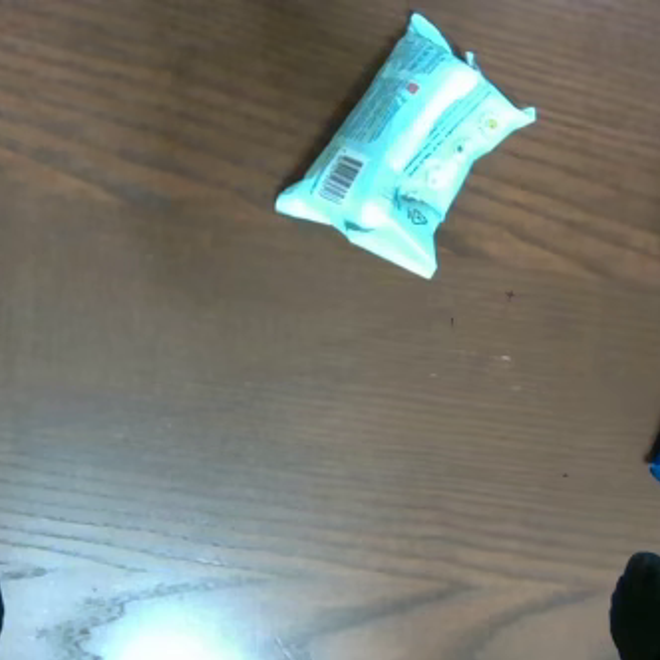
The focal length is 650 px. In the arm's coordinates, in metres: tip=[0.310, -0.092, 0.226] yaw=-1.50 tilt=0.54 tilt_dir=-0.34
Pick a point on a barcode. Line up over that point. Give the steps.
Barcode: pixel (340, 177)
Where the gripper would land: (191, 439)
Offset right in the picture ~ 0.066 m
Offset up in the picture ~ 0.128 m
Picture right, in the arm's axes = (cos(yaw), sin(yaw)) = (cos(-1.50), sin(-1.50)) = (0.071, -0.997)
Picture up, in the arm's axes = (-sin(yaw), cos(yaw)) = (0.997, 0.071)
Move = offset right * picture right + offset up * picture up = 0.066 * (0.071, -0.997) + 0.128 * (0.997, 0.071) = (0.132, -0.057) m
New position = tip + move = (0.310, -0.092) + (0.132, -0.057) = (0.442, -0.149) m
Length of the move = sqrt(0.132**2 + (-0.057)**2) = 0.144 m
Lined up before moving (within 0.02 m)? 0.144 >= 0.02, so no
